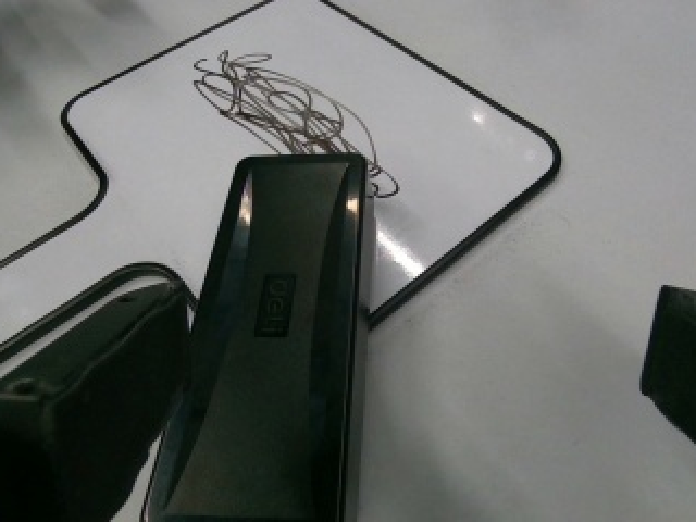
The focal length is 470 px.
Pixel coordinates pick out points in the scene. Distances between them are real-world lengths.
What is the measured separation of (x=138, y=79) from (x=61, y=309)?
141 millimetres

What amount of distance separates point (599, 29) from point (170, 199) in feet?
0.774

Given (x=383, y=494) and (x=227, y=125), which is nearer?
(x=383, y=494)

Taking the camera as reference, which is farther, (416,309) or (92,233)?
(92,233)

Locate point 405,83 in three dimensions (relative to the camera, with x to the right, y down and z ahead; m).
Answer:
(0.029, -0.088, 0.233)

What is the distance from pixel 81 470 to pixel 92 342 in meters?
0.017

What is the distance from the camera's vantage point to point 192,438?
12.2 centimetres

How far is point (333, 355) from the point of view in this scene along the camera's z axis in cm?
13.0

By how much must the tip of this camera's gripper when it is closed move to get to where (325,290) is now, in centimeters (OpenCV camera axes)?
(-2.0, 0.2, 2.9)

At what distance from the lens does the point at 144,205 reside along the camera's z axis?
0.686 feet

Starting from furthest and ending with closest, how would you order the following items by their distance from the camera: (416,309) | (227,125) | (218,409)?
(227,125), (416,309), (218,409)

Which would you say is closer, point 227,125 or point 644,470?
point 644,470

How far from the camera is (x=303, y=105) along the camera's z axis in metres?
0.232

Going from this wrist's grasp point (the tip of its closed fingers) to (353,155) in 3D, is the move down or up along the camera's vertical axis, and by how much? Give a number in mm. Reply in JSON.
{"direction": "up", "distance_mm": 44}

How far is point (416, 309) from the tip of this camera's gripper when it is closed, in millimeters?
59

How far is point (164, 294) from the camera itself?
82mm

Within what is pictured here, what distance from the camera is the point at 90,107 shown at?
0.253 m

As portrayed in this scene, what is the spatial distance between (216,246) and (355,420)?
0.231 feet

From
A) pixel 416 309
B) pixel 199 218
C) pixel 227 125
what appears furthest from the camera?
pixel 227 125

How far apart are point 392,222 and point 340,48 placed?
122mm

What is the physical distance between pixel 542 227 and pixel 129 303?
0.503 feet

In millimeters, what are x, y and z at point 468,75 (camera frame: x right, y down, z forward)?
(62, -94, 237)

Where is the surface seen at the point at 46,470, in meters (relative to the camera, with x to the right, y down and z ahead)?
(-0.036, 0.025, 0.058)

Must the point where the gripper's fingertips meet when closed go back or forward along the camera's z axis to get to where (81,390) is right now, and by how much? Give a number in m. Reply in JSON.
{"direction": "back", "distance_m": 0.051}

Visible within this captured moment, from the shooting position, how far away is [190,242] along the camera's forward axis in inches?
7.65

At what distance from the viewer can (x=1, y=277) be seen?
19.6 cm

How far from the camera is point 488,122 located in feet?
0.698
